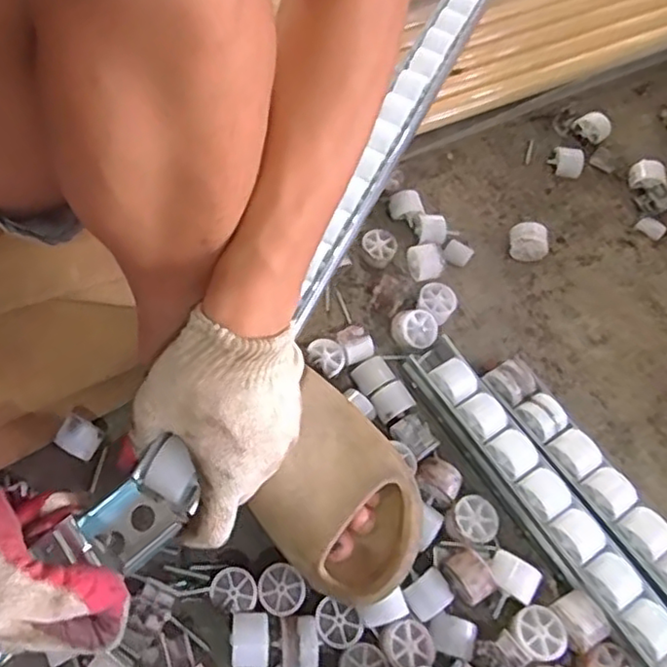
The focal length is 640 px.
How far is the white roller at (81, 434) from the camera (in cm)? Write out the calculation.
Endpoints: (60, 426), (98, 449)
Actual size: about 3.7 cm
Size in the image = sqrt((98 - 60)^2 + (449 - 426)^2) = 44 px
Depth = focal length * actual size / size in the image = 640 * 3.7 / 44 = 53.8 cm
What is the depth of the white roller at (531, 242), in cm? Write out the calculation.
Endpoints: (529, 221), (529, 263)
Actual size: about 4.2 cm
Size in the image = 263 - 221 = 42 px
Depth = focal length * actual size / size in the image = 640 * 4.2 / 42 = 64.0 cm
